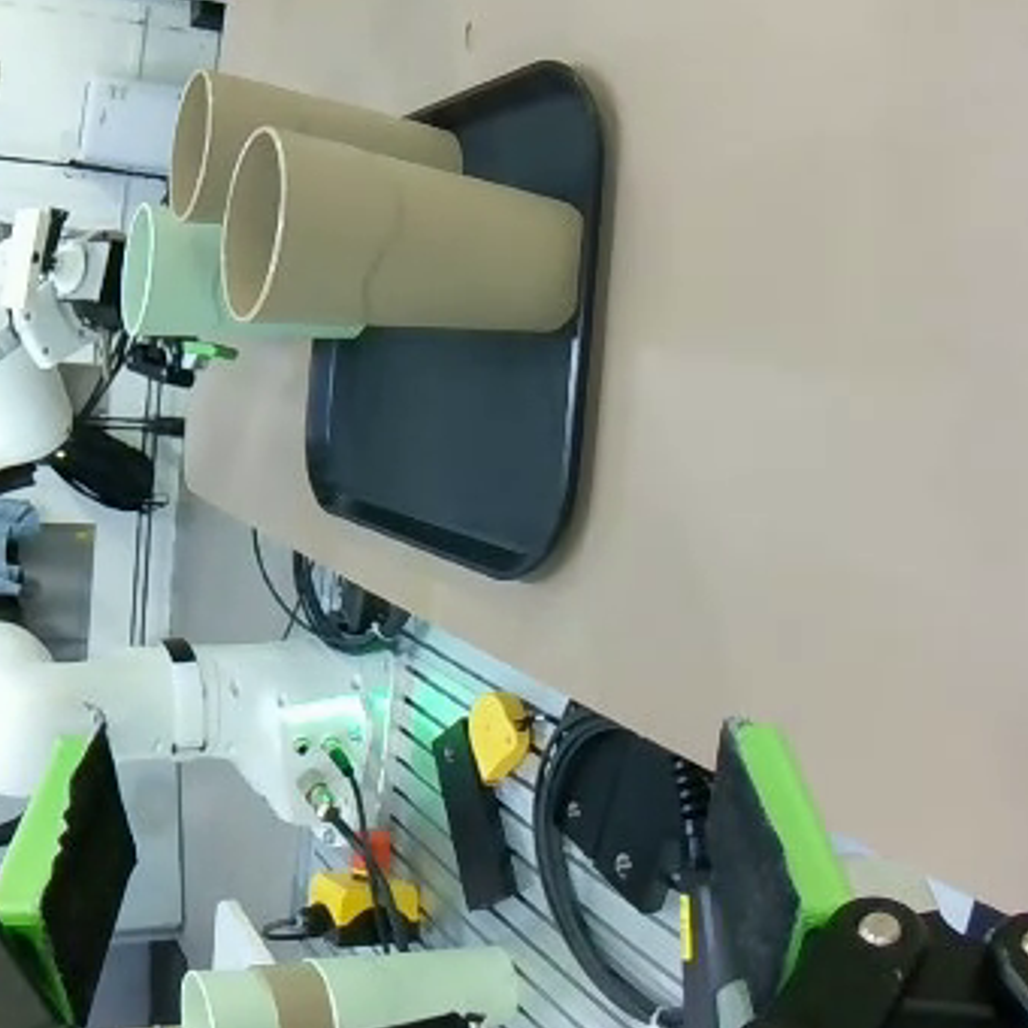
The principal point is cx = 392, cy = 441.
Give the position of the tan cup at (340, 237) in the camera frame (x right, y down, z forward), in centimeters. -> (-2.4, -8.6, 44.4)
